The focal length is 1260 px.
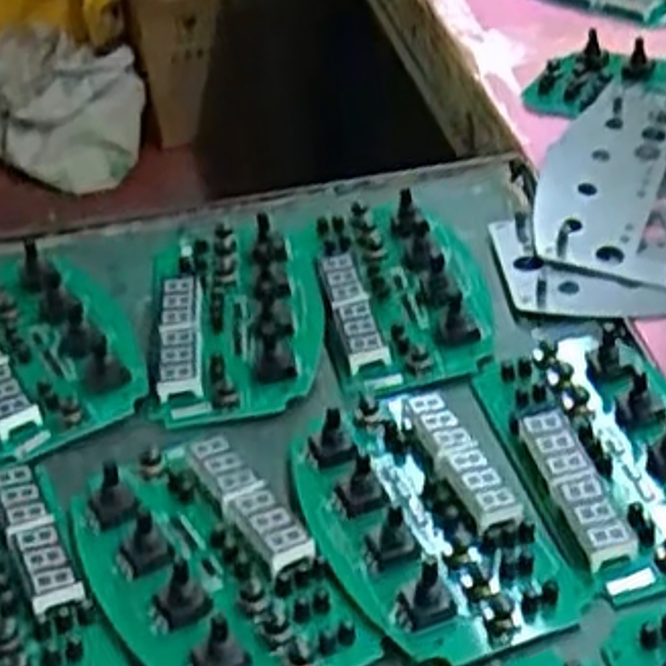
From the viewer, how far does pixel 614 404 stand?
565mm

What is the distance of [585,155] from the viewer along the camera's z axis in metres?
0.72

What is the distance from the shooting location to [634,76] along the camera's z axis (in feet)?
2.63

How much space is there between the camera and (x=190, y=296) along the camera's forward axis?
2.130 feet

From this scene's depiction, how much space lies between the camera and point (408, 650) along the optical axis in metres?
0.47

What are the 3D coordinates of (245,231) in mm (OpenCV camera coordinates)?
(-48, -56, 695)

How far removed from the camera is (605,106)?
0.76m

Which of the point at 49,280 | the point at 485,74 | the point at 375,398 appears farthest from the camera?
the point at 485,74

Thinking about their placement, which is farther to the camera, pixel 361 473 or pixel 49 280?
pixel 49 280

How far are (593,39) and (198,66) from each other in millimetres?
1072

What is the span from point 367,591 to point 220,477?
0.09m

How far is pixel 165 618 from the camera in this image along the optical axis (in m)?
0.49

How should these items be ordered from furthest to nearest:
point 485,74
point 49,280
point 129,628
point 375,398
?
1. point 485,74
2. point 49,280
3. point 375,398
4. point 129,628

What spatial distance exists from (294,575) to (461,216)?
274mm

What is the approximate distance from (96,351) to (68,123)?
1.25 meters

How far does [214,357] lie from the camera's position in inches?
24.04

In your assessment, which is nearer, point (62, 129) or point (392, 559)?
point (392, 559)

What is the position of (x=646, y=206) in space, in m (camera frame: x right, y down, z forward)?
(0.174, -0.070, 0.690)

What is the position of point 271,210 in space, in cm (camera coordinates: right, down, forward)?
(-3.4, -6.9, 71.1)

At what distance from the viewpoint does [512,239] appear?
68.2 centimetres

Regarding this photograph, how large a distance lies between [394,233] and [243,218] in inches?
3.34

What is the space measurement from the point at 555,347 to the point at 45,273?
26.2 centimetres

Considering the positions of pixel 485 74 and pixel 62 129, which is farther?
pixel 62 129
